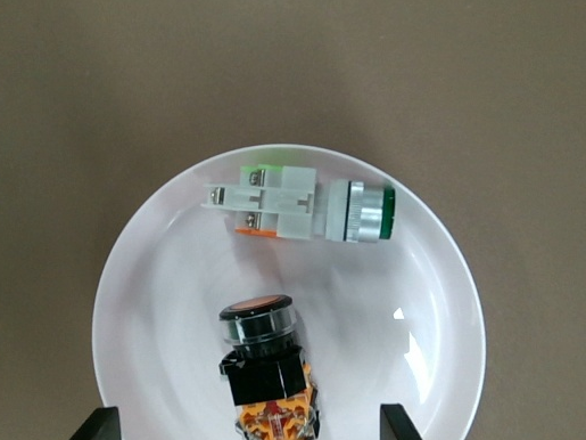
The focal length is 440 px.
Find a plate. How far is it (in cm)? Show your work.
Position in the image: (391, 322)
Opposite edges: (93, 334), (484, 334)
Size in pixels = 484 - 93 = 391 px
Actual size ~ 18.5 cm
Distance = focal length * actual size / size in pixels = 440 * 18.5 / 391 = 20.8 cm
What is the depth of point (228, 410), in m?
0.225
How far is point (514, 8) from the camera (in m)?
0.205
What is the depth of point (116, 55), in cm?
23.6
